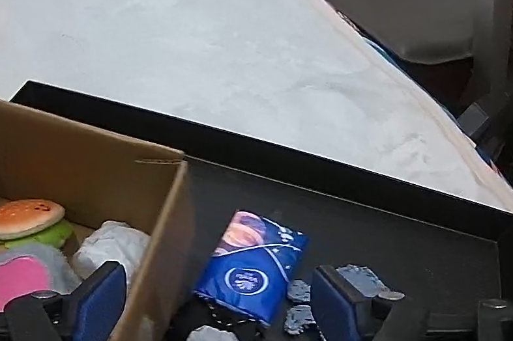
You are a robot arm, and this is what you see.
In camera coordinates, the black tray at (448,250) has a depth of 31 centimeters.
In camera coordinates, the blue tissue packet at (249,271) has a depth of 27 centimeters.
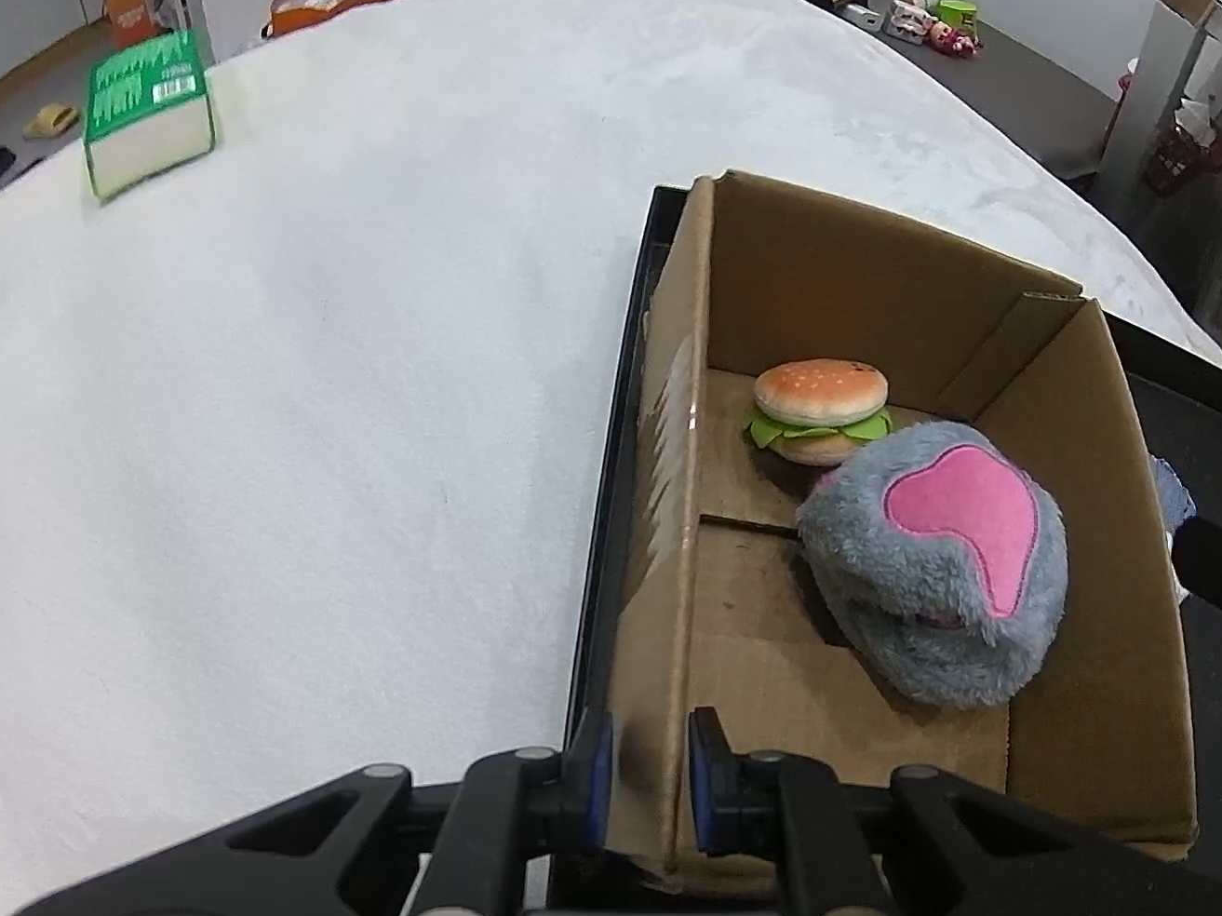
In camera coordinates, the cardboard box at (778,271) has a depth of 20 centimeters.
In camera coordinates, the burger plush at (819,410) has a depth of 21 centimeters.
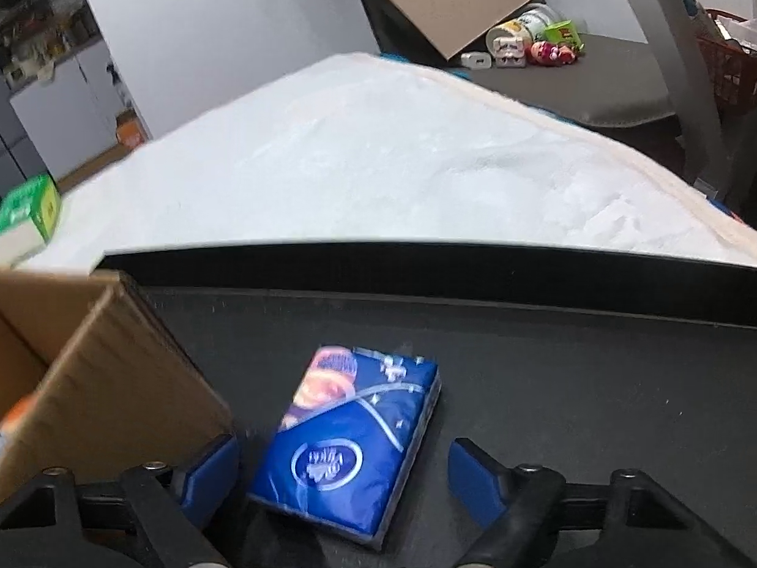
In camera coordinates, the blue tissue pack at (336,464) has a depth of 14 centimeters.
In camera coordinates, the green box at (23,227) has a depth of 45 centimeters.
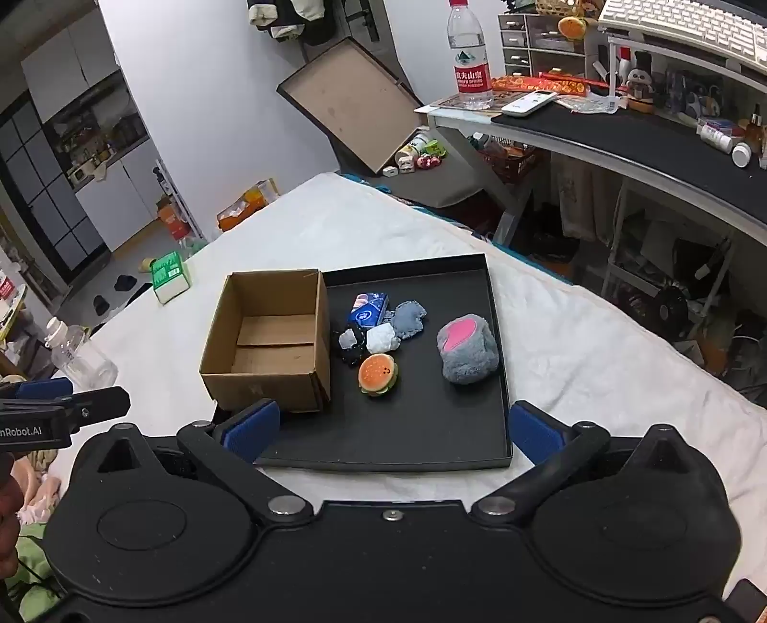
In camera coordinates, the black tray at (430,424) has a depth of 40 centimeters.
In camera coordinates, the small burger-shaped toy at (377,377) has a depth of 43 centimeters.
